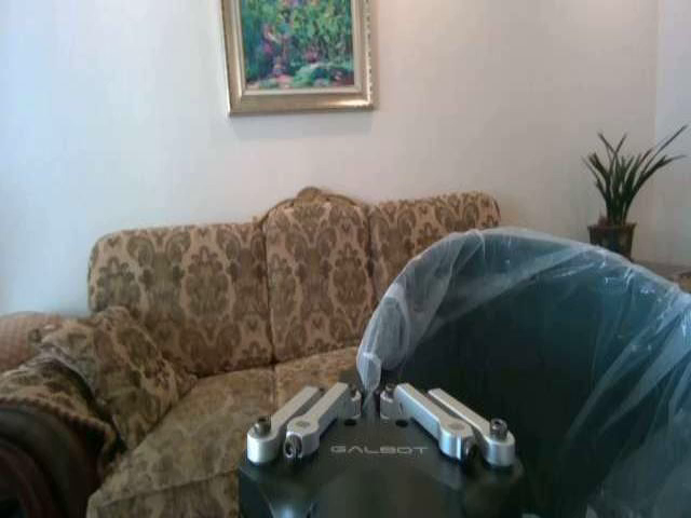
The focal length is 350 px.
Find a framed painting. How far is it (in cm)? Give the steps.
Position in the image: (297, 53)
Opposite edges: (227, 57), (370, 51)
Apparent size = √((370 - 227)² + (57 - 51)²) = 143 px
True size ≈ 77.7 cm
Distance from the camera = focal length · true size / apparent size = 350 · 77.7 / 143 = 190.2 cm
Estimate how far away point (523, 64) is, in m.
2.259
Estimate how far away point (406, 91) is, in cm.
208.5
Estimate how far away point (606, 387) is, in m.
0.245
